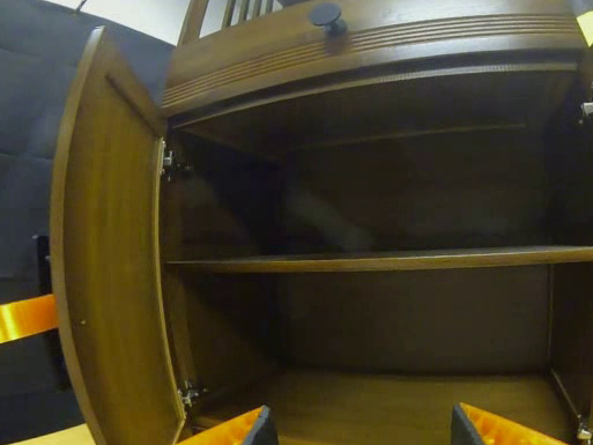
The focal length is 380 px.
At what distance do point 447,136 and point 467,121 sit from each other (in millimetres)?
84

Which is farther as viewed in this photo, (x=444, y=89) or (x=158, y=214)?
(x=158, y=214)

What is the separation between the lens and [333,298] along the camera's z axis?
0.740 meters

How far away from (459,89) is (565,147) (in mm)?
175

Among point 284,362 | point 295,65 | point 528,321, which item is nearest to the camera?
point 295,65

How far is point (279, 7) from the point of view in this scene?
861 mm

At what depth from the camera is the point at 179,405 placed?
435 mm

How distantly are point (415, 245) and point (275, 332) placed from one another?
0.346m

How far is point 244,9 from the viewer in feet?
2.325

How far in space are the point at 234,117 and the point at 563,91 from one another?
431 millimetres

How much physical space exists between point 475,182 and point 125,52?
4.447 feet

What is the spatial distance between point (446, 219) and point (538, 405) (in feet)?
1.295

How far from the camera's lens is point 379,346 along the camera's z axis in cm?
69.0

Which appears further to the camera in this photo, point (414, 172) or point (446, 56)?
point (414, 172)

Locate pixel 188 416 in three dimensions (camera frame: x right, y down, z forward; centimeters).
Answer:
(-16.7, 30.6, 44.8)

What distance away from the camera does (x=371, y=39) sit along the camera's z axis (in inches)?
14.65

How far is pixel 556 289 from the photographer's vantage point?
1.712 ft

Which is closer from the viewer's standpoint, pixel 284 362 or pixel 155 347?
pixel 155 347

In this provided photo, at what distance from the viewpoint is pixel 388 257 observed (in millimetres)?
369

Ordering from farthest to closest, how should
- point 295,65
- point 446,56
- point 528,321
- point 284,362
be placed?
point 284,362
point 528,321
point 295,65
point 446,56

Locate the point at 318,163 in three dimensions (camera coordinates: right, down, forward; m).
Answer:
(0.041, -0.133, 0.727)

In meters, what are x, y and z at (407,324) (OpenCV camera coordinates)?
(0.211, 0.224, 0.667)

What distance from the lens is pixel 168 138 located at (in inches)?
19.83
